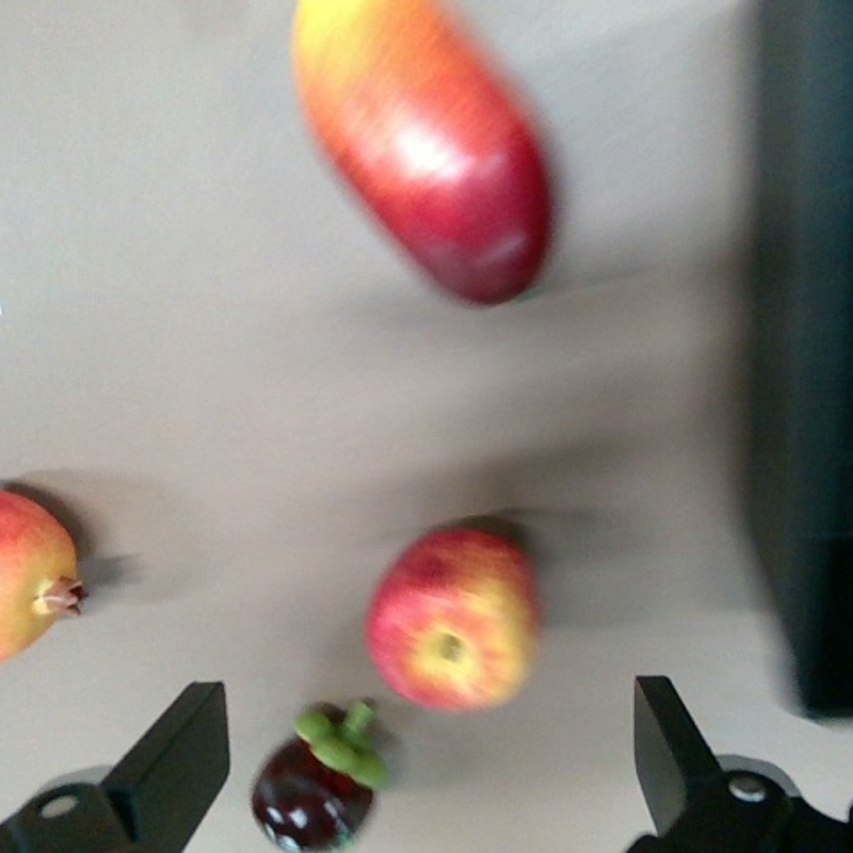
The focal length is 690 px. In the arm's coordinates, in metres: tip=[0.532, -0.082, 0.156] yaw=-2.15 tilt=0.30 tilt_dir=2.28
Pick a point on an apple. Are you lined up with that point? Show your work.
Apple: pixel (452, 615)
Going straight down, the gripper lands at: (482, 449)
Offset right in the image: about -0.009 m
Offset up in the image: about -0.045 m
Image right, in the arm's axes = (cos(yaw), sin(yaw)) = (cos(-2.15), sin(-2.15)) = (-0.547, -0.837)
Image up, in the arm's axes = (-sin(yaw), cos(yaw)) = (0.837, -0.547)
Move = offset right * image right + offset up * image up = -0.009 * (-0.547, -0.837) + (-0.045) * (0.837, -0.547) = (-0.033, 0.032) m
New position = tip + move = (0.532, -0.082) + (-0.033, 0.032) = (0.499, -0.050) m
Length of the move = sqrt((-0.033)^2 + 0.032^2) = 0.046 m
Lined up (within 0.02 m)? 0.046 >= 0.02, so no
